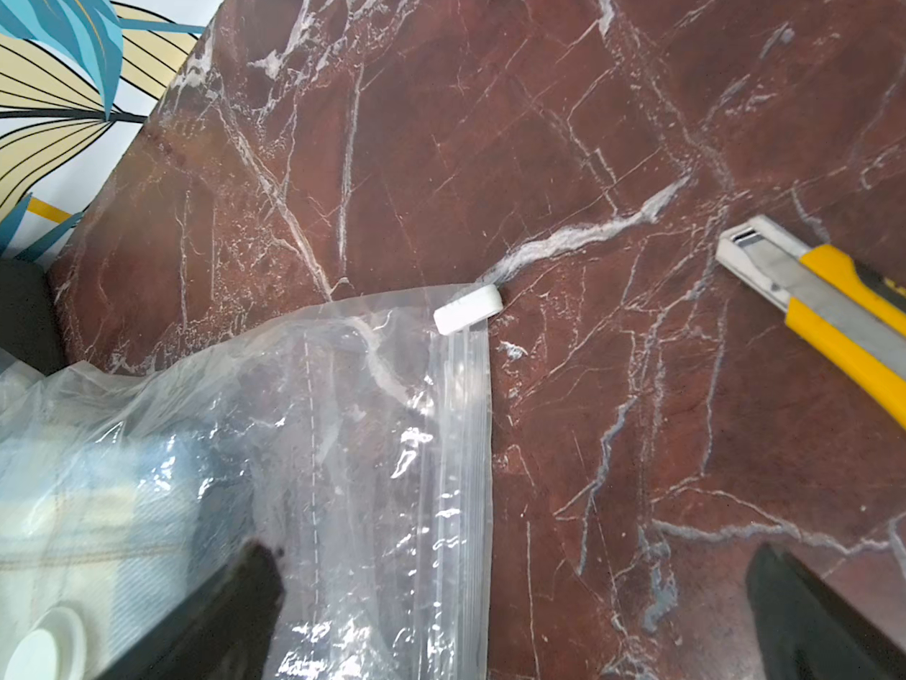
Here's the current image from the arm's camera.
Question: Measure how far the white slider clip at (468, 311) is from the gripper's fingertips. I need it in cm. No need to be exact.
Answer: 14

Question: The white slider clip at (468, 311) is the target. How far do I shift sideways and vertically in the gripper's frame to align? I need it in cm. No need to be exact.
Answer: left 2, then down 2

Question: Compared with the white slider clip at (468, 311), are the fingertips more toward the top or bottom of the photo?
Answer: bottom

